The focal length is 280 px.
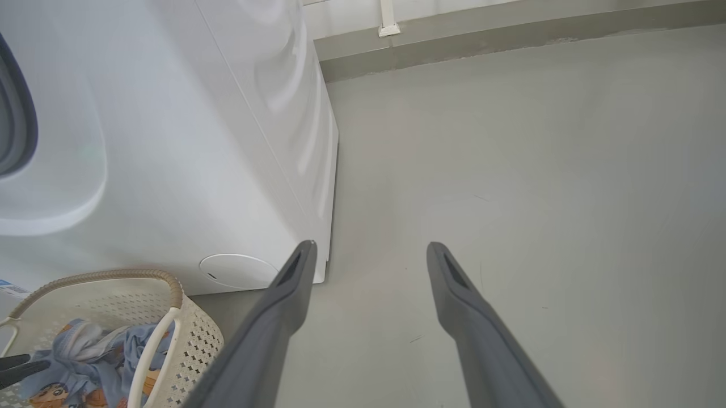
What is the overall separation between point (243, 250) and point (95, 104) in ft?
0.662

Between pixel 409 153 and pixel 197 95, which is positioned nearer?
pixel 197 95

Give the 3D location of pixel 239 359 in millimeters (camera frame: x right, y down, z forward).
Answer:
(-26, 34, 60)

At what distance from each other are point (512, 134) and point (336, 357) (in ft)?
1.721

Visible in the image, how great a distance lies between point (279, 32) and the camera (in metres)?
0.346

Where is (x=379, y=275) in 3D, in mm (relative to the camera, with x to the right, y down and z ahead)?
(27, 109, 421)

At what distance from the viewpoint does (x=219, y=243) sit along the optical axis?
333 mm

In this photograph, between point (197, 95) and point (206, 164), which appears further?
point (206, 164)

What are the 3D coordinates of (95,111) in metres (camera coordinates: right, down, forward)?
(-0.202, -0.069, 0.204)

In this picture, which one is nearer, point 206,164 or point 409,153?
point 206,164

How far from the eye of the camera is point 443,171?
21.24 inches

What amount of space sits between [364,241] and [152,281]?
0.302 metres

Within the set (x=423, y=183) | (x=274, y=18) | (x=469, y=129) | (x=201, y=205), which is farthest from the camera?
(x=469, y=129)

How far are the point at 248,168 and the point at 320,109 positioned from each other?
0.991ft

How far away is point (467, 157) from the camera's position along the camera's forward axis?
1.811ft

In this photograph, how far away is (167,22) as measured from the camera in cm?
16.6

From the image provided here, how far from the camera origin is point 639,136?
0.494 metres

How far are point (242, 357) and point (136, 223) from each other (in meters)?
0.329

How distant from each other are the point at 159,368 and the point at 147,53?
0.331 meters

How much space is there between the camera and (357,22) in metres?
0.923

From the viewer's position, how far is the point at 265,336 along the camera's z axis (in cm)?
6.6

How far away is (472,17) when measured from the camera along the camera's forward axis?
2.848 ft

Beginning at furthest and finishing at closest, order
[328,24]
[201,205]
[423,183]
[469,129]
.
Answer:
[328,24] → [469,129] → [423,183] → [201,205]
